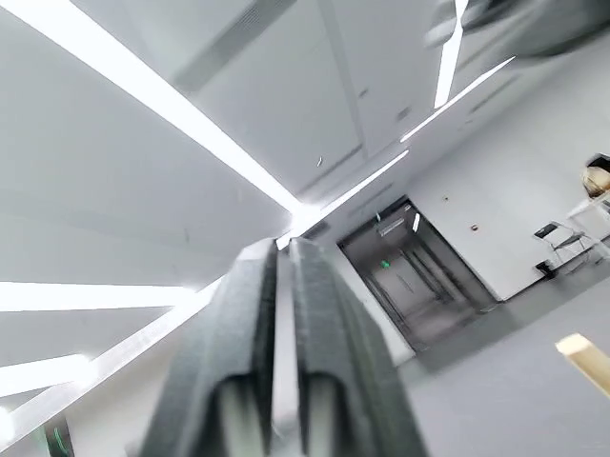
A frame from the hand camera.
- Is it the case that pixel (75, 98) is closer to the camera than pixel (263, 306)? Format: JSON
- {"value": false}
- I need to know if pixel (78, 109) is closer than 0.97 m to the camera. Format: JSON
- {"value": false}
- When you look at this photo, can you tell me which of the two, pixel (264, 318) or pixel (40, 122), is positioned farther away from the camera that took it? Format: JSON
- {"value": "pixel (40, 122)"}
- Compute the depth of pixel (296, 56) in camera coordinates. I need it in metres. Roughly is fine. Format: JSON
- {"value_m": 1.9}
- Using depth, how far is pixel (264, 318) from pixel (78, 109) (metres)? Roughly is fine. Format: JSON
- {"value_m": 2.0}
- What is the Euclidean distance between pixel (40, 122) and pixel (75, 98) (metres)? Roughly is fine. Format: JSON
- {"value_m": 0.2}
